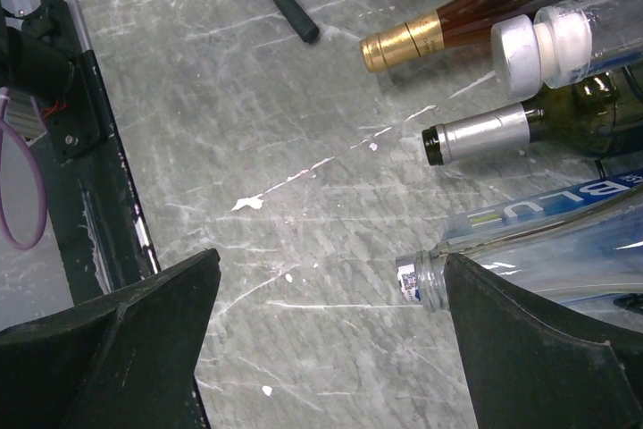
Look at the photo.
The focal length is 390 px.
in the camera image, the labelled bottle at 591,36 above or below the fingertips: Above
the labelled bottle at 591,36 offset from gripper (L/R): Right: 10 centimeters
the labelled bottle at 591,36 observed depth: 15 centimeters
